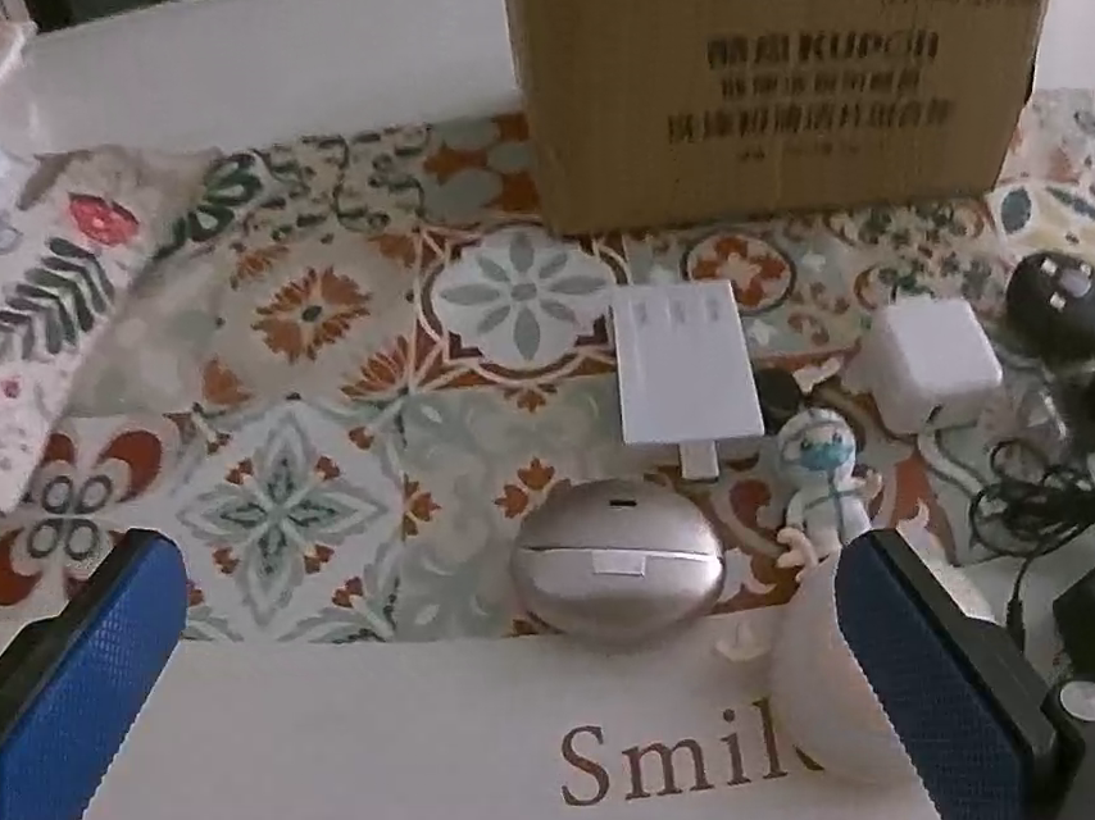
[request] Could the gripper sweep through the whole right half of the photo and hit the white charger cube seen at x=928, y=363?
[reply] yes
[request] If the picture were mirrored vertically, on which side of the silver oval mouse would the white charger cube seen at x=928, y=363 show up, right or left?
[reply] right
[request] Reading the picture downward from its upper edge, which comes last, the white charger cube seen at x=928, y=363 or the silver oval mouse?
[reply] the silver oval mouse
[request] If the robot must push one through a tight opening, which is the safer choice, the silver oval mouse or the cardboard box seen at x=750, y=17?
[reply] the silver oval mouse
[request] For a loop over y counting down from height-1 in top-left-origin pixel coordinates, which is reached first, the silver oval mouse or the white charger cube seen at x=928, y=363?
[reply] the silver oval mouse
